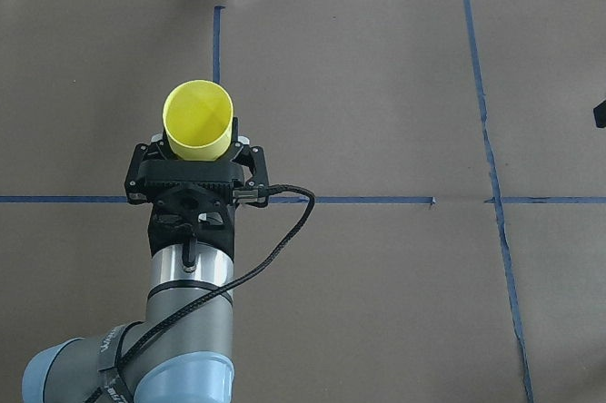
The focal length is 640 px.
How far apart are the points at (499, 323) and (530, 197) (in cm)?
20.0
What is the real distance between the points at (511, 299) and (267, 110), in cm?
43.6
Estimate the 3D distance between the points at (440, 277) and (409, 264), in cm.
4.4
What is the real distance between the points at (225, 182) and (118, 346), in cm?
16.5
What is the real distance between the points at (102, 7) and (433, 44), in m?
0.528
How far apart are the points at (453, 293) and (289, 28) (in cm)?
48.9
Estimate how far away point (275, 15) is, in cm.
101.8
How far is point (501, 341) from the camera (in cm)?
82.7
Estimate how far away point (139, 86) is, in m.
0.965
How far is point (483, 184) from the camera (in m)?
0.907
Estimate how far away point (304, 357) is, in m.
0.820
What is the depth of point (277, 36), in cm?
99.6
